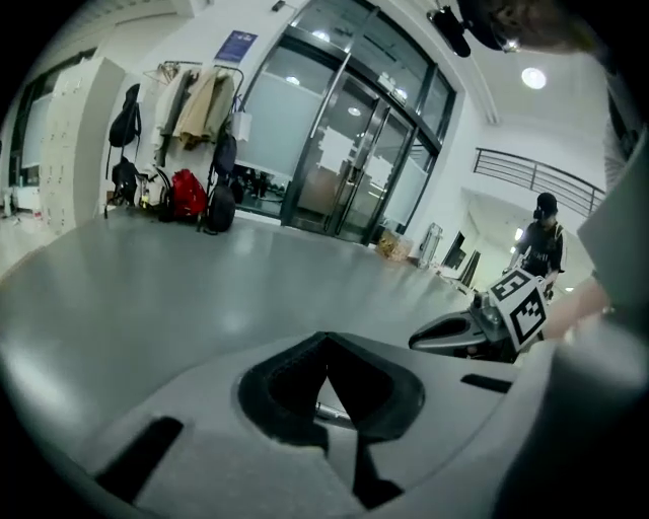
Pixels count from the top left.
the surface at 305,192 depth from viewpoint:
2.1 meters
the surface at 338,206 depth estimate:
2.5 meters
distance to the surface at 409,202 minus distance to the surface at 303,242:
1.2 meters
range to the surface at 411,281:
2.1 meters
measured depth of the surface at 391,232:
2.8 meters
